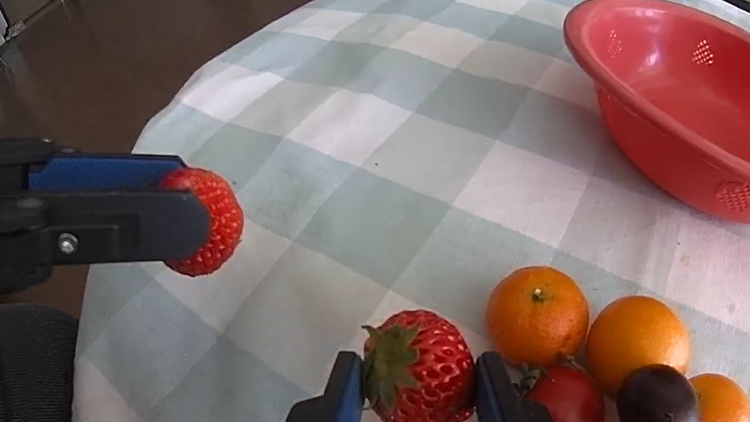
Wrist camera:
1. Would moving the red colander a bit to the right, as the camera sees it, bring it sideways closer to the mandarin @ (537, 314)?
1) no 2) yes
1) no
2. Viewed in portrait after an anticlockwise quarter-turn, does the red colander lie toward the bottom or top?
1) top 2) bottom
1) top
3. Would it be incorrect to say the mandarin @ (537, 314) sits farther from the lens than the red colander?
1) yes 2) no
1) yes
4. A time-of-flight sensor at the camera times light round trips. Which gives the longer round trip: the tomato @ (569, 400) or the red colander?
1) the tomato 2) the red colander
2) the red colander
